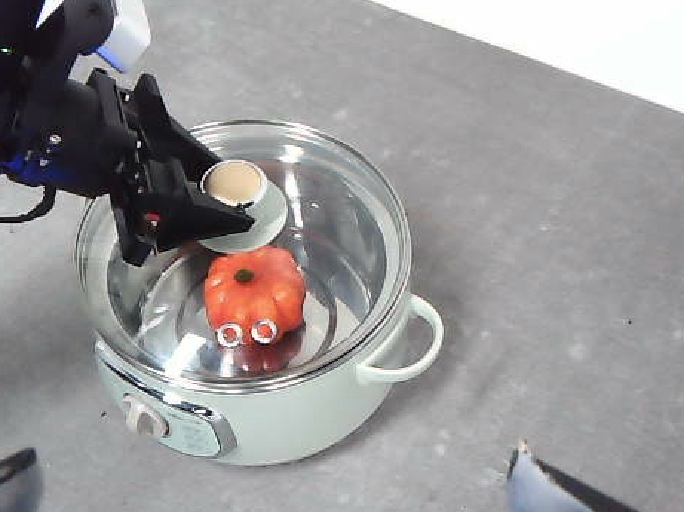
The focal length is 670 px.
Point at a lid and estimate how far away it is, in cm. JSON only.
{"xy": [297, 236], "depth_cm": 57.6}
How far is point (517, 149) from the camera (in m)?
0.706
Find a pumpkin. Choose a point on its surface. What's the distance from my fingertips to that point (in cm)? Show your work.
Where the fingertips would meet: pixel (277, 466), depth ≈ 13.4 cm
Pumpkin: pixel (252, 290), depth ≈ 49.3 cm
Ahead = object depth - fingertip depth = 49.3 - 13.4 = 35.9 cm
Right of the fingertips ≈ -1.8 cm
Down from the fingertips ≈ -6.1 cm
Distance = √(ahead² + right² + down²) = √(35.9² + (-1.8)² + (-6.1)²) = 36.5 cm
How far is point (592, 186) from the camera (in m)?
0.671
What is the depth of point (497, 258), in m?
0.631
